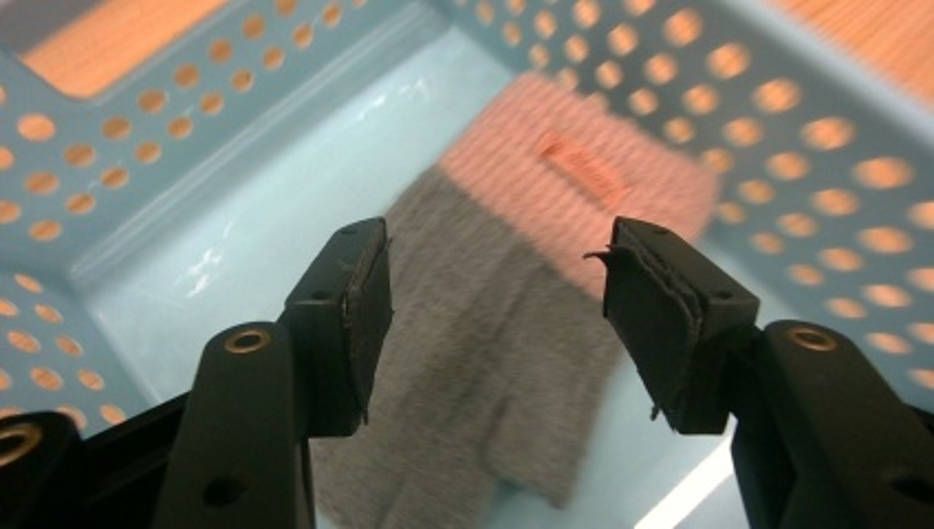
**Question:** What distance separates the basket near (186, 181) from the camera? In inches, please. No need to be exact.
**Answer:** 8 inches

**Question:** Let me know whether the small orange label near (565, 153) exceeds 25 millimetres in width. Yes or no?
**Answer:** No

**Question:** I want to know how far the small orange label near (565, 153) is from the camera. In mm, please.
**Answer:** 150 millimetres

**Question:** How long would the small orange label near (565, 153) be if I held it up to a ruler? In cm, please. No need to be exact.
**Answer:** 3 centimetres

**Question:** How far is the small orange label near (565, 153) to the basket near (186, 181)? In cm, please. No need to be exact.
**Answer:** 15 centimetres

